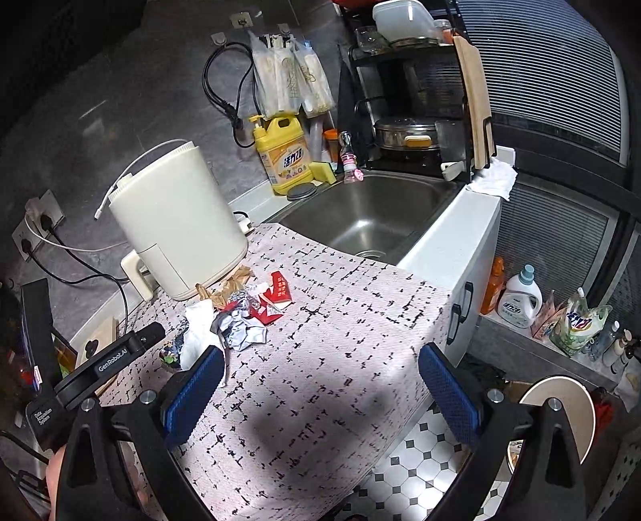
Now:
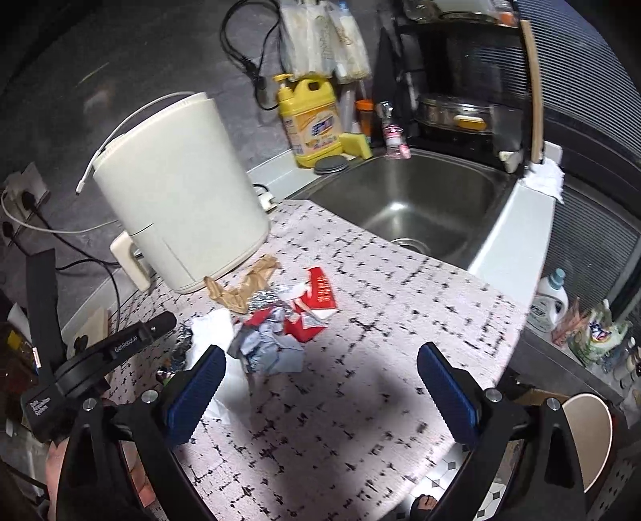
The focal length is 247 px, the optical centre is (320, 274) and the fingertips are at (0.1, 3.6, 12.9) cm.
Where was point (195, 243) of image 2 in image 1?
[189, 259]
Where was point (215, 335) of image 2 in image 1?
[201, 319]
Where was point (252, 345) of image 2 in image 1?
[227, 324]
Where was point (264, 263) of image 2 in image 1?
[240, 272]
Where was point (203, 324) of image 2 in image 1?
[194, 311]
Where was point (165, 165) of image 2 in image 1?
[165, 200]
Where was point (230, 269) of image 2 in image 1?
[217, 279]
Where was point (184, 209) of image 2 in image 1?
[180, 233]
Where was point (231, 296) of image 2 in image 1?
[216, 297]
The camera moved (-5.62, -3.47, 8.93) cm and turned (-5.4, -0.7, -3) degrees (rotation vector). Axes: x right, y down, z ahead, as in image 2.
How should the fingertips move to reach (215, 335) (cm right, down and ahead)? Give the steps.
In image 1: (201, 319)
Lens distortion: small
With the camera's turn undone = (201, 319) rotated by (5.4, 0.7, 3) degrees = (204, 289)
Shift in y = 289 - 335 = -46 px
Pixels from centre = 289 - 274 = 15 px
Depth = (focal length * move down - pixels from centre * move ahead) / shift = (247 * (-3.47) - 15 * 8.93) / (-46) = (-857.09 - 133.95) / (-46) = -991.04 / (-46) = 21.5 cm
Right of the camera ≈ -10.0 cm
Down from the camera ≈ 5.8 cm
Offset = (right, down, depth) - fingertips = (-10.0, 5.8, 21.5) - (0.1, 3.6, 12.9) = (-10.1, 2.2, 8.6) cm
If I closed now, would that point be between the fingertips? no
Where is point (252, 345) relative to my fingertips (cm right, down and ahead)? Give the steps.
In image 1: (227, 324)
Lens distortion: small
With the camera's turn undone = (227, 324) rotated by (5.4, 0.7, 3) degrees = (230, 295)
Shift in y = 295 - 345 = -50 px
Pixels from centre = 295 - 274 = 21 px
Depth = (focal length * move down - pixels from centre * move ahead) / shift = (247 * (-3.47) - 21 * 8.93) / (-50) = (-857.09 - 187.53) / (-50) = -1044.62 / (-50) = 20.9 cm
Right of the camera ≈ -6.1 cm
Down from the camera ≈ 6.3 cm
Offset = (right, down, depth) - fingertips = (-6.1, 6.3, 20.9) - (0.1, 3.6, 12.9) = (-6.2, 2.7, 8.0) cm
If I closed now, would that point be between the fingertips? no
